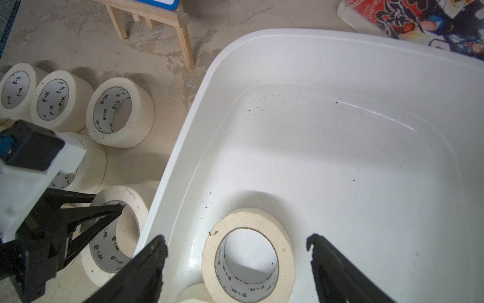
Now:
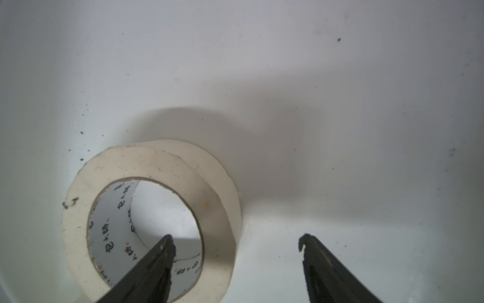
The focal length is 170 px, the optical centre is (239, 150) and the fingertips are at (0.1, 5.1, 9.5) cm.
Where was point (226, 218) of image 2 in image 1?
[292, 260]
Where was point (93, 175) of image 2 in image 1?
[229, 222]
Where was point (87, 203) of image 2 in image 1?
[222, 235]
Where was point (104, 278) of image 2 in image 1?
[218, 279]
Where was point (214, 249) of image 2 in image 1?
[284, 275]
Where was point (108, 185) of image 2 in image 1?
[235, 229]
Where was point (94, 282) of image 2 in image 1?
[212, 280]
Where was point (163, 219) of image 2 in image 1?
[244, 254]
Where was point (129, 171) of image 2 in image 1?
[248, 224]
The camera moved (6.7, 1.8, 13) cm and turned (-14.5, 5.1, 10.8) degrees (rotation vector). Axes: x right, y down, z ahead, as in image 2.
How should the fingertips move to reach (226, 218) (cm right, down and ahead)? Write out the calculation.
Match in image 1: (292, 260)
Lens distortion: small
Without the rotation = (292, 260) rotated by (14.5, -5.1, -10.8) degrees = (284, 196)
Shift in x = 284 − 226 = 58 px
Pixels from centre = 284 − 239 = 45 px
Depth = (focal length × move right − pixels from centre × move ahead) / shift = (170 × 6.7 − 45 × 13) / 58 = (1139 − 585) / 58 = 554 / 58 = 9.6 cm
Right of the camera ≈ -0.7 cm
Down from the camera ≈ 3.6 cm
Offset = (right, down, depth) − fingertips = (-0.7, 3.6, 9.6) − (0.1, 5.1, 9.5) = (-0.8, -1.5, 0.1) cm
Between the fingers? maybe
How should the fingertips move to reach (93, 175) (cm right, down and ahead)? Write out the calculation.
Match in image 1: (229, 222)
Lens distortion: small
Without the rotation = (229, 222) rotated by (14.5, -5.1, -10.8) degrees = (224, 178)
Shift in x = 224 − 93 = 131 px
Pixels from centre = 224 − 239 = -15 px
Depth = (focal length × move right − pixels from centre × move ahead) / shift = (170 × 6.7 − (-15) × 13) / 131 = (1139 − (-195)) / 131 = 1334 / 131 = 10.2 cm
Right of the camera = (x − centre x) × depth / focal length = (93 − 239) × 10.2 / 170 = -8.8 cm
Down from the camera = (y − centre y) × depth / focal length = (175 − 150) × 10.2 / 170 = 1.5 cm
Offset = (right, down, depth) − fingertips = (-8.8, 1.5, 10.2) − (0.1, 5.1, 9.5) = (-8.9, -3.6, 0.7) cm
Between the fingers? no
